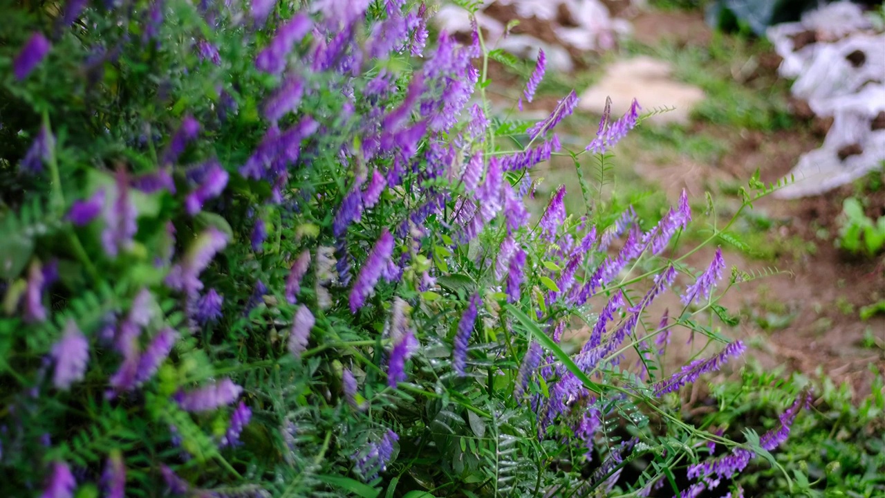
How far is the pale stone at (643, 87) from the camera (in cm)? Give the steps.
Edges: (597, 80), (704, 99)
Real size ~ 22.9 cm
Size in pixels = sqrt((704 - 597)**2 + (99 - 80)**2) = 109 px
Focal length ~ 2370 px
Depth = focal length * real size / size in pixels = 2370 * 22.9 / 109 = 497.9 cm
